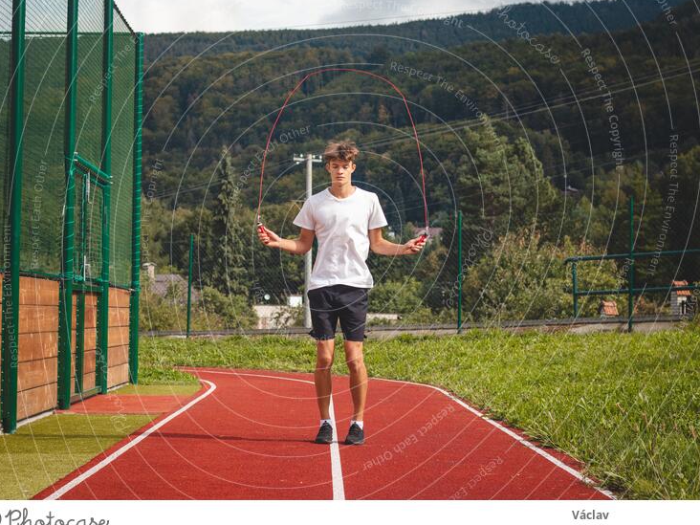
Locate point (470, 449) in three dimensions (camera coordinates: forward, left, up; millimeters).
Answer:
(7864, -1032, -1599)

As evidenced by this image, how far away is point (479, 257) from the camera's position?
26.3 meters

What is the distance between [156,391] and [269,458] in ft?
22.5

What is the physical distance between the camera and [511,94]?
129 feet

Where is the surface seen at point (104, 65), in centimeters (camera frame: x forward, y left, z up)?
(1295, 345, 277)

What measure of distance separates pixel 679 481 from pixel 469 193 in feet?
98.8

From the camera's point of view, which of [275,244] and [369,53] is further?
[369,53]

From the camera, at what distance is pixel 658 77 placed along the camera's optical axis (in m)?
24.7

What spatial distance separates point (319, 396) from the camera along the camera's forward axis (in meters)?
7.92

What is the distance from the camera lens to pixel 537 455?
7.45 meters

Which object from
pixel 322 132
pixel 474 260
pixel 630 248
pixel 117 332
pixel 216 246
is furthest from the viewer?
pixel 322 132

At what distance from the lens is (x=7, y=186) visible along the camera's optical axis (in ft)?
28.3

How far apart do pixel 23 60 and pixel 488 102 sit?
1423 inches

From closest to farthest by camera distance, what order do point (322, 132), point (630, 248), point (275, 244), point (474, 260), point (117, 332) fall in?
point (275, 244)
point (117, 332)
point (630, 248)
point (474, 260)
point (322, 132)

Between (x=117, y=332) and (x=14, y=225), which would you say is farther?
(x=117, y=332)

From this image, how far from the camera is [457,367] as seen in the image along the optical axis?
53.5ft

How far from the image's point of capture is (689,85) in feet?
85.8

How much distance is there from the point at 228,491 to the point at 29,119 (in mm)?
5179

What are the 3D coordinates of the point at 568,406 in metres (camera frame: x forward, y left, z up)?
(9.50, -2.25, -1.49)

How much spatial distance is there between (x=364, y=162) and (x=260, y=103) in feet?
14.4

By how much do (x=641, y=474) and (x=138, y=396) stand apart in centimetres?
851

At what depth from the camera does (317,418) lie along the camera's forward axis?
1045 cm

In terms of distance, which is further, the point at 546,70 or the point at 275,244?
the point at 546,70
